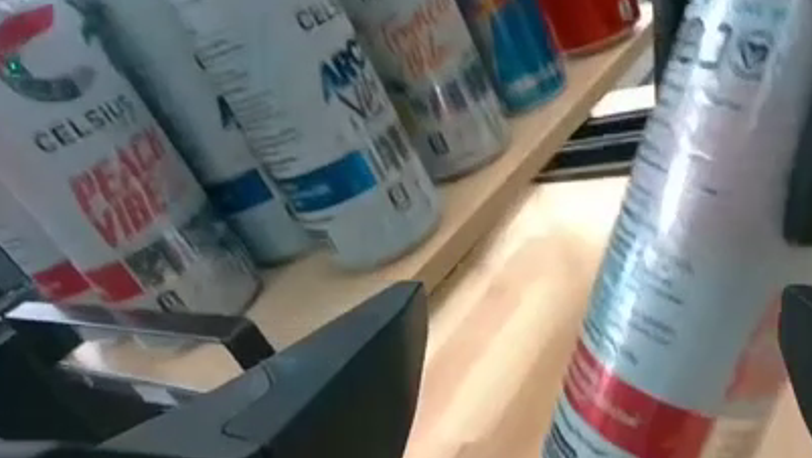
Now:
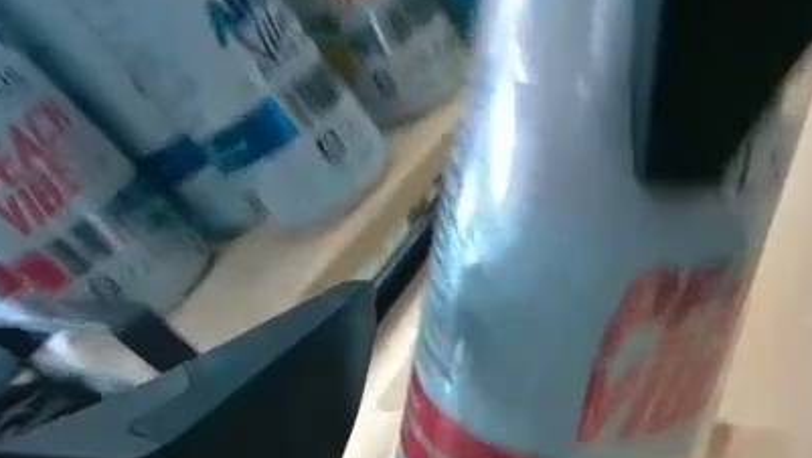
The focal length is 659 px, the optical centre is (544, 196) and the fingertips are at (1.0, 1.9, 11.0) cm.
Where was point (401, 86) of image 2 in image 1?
[453, 148]
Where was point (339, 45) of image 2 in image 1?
[405, 107]
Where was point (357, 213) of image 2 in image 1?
[413, 256]
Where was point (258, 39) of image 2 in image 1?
[355, 98]
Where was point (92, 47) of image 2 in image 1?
[194, 86]
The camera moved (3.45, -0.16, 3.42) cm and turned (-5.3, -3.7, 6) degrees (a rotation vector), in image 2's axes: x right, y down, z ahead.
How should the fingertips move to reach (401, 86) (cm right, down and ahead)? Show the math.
Match in image 1: (453, 148)
Lens distortion: small
With the camera's turn undone = (453, 148) rotated by (5.3, 3.7, -6) degrees = (488, 94)
Shift in x = 488 − 401 = 87 px
Pixels from centre = 488 − 544 = -56 px
Depth = (focal length × move right − pixels from centre × move ahead) ÷ shift = (659 × 3.45 − (-56) × 3.42) ÷ 87 = (2273.55 − (-191.52)) ÷ 87 = 2465.07 ÷ 87 = 28.3 cm
Right of the camera = (x − centre x) × depth ÷ focal length = (401 − 544) × 28.3 ÷ 659 = -6.1 cm
Down from the camera = (y − centre y) × depth ÷ focal length = (86 − 196) × 28.3 ÷ 659 = -4.7 cm
Offset = (right, down, depth) − fingertips = (-6.1, -4.7, 28.3) − (1.0, 1.9, 11.0) = (-7.1, -6.6, 17.3) cm
Would the fingertips close on that exact spot? no
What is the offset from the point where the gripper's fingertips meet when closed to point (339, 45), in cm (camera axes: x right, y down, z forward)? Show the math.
Match in image 1: (405, 107)
Lens distortion: small
With the camera's turn undone = (405, 107) rotated by (5.3, 3.7, -6) degrees = (435, 58)
Shift in x = 435 − 339 = 96 px
Pixels from centre = 435 − 544 = -109 px
Depth = (focal length × move right − pixels from centre × move ahead) ÷ shift = (659 × 3.45 − (-109) × 3.42) ÷ 96 = (2273.55 − (-372.78)) ÷ 96 = 2646.33 ÷ 96 = 27.6 cm
Right of the camera = (x − centre x) × depth ÷ focal length = (339 − 544) × 27.6 ÷ 659 = -8.6 cm
Down from the camera = (y − centre y) × depth ÷ focal length = (45 − 196) × 27.6 ÷ 659 = -6.3 cm
Offset = (right, down, depth) − fingertips = (-8.6, -6.3, 27.6) − (1.0, 1.9, 11.0) = (-9.6, -8.2, 16.6) cm
Would the fingertips close on that exact spot? no
